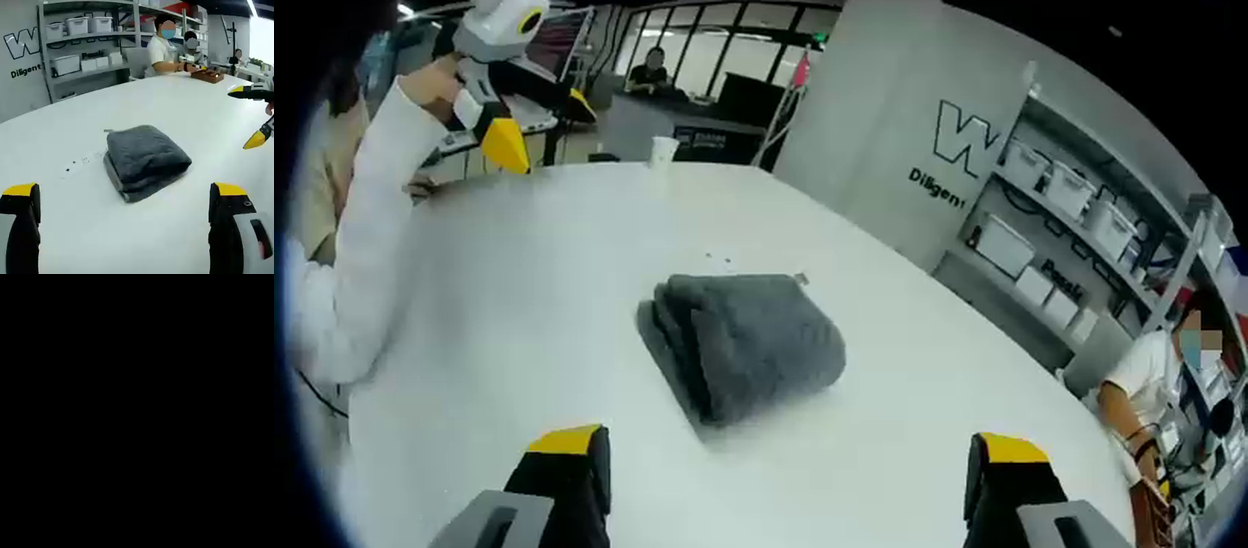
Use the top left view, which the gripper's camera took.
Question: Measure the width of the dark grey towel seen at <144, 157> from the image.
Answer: 18.3 cm.

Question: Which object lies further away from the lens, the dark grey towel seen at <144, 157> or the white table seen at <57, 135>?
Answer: The white table.

